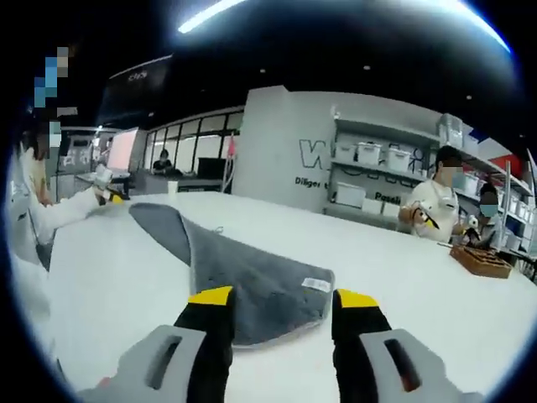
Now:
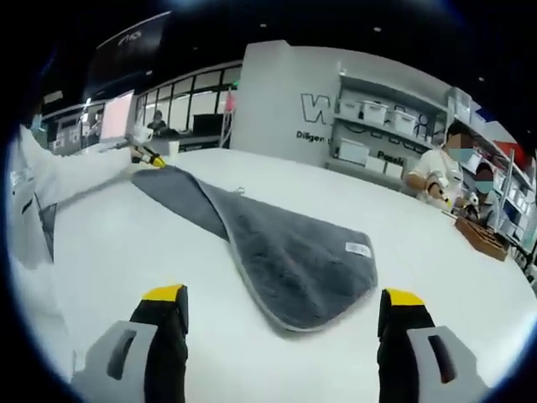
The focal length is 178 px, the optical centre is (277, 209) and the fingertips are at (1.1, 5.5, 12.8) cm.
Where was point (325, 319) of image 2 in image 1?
[255, 341]
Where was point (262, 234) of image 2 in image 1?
[217, 263]
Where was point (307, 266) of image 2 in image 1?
[252, 294]
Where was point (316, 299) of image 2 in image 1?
[250, 322]
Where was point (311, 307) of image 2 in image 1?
[244, 329]
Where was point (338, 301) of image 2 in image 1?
[273, 328]
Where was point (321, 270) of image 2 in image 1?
[266, 300]
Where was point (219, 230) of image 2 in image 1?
[186, 259]
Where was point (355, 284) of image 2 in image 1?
[295, 314]
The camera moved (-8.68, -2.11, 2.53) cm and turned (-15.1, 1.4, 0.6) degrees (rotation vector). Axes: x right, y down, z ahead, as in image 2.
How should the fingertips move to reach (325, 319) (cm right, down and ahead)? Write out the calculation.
Same point in image 1: (255, 341)
Lens distortion: too large to triangulate
Depth ≈ 16.9 cm
Right of the camera ≈ 5.5 cm
Down from the camera ≈ 12.5 cm
From the fingertips = (right, down, depth) - fingertips = (5.5, 12.5, 16.9) - (1.1, 5.5, 12.8) = (4.4, 7.0, 4.1) cm
Between the fingers? no
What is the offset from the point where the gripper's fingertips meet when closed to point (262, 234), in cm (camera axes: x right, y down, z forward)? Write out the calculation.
Same point in image 1: (217, 263)
Lens distortion: too large to triangulate
Depth ≈ 29.3 cm
Right of the camera ≈ -2.6 cm
Down from the camera ≈ 4.2 cm
From the fingertips = (right, down, depth) - fingertips = (-2.6, 4.2, 29.3) - (1.1, 5.5, 12.8) = (-3.7, -1.3, 16.5) cm
Between the fingers? no
